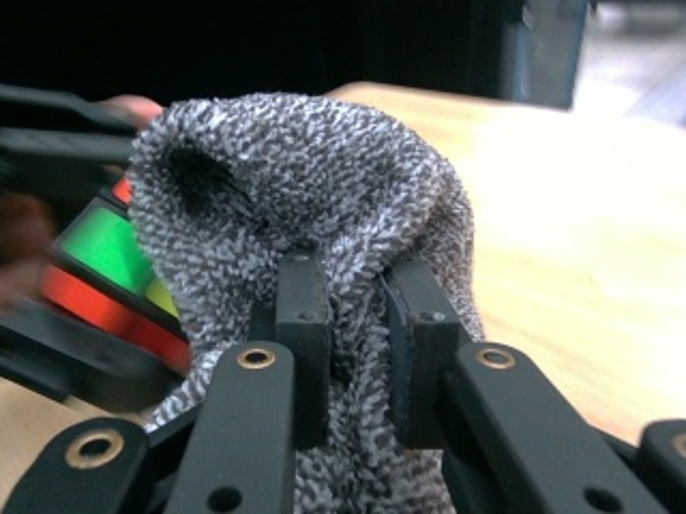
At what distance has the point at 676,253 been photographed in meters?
0.31

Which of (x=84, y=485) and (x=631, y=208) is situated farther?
(x=631, y=208)

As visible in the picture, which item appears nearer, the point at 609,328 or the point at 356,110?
the point at 356,110

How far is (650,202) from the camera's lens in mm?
356

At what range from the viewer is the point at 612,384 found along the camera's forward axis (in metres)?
0.24

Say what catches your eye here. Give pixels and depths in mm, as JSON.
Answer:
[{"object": "grey knitted cloth", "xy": [307, 204], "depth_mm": 92}, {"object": "cube", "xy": [108, 270], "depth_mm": 110}]

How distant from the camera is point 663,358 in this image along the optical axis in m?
0.24

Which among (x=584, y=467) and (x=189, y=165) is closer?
(x=584, y=467)

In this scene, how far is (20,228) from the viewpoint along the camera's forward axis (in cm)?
16.8

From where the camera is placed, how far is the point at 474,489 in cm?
6.4

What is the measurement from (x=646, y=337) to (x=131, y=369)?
0.26 metres

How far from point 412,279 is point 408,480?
0.114ft

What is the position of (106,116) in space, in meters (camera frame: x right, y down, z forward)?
(-0.086, -0.051, 0.162)

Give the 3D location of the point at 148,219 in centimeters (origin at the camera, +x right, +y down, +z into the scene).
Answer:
(-3.9, -0.8, 9.1)

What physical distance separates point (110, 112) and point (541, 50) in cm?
181.9

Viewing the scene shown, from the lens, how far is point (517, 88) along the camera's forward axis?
5.278 ft

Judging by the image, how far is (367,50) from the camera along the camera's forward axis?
4.734ft

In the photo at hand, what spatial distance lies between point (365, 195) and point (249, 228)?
2.4 centimetres
